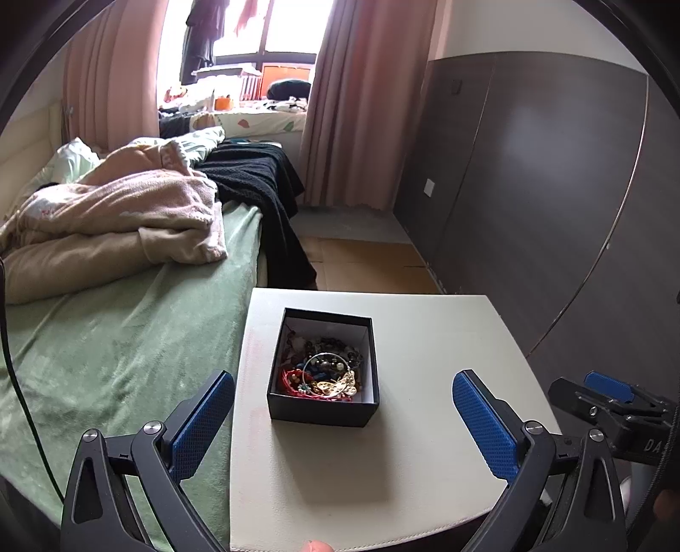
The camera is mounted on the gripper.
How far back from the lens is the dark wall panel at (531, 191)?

0.637 meters

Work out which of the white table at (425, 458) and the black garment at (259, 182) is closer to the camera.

the white table

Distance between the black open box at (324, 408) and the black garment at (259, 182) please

0.663 meters

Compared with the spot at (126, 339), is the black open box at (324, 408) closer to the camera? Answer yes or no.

yes

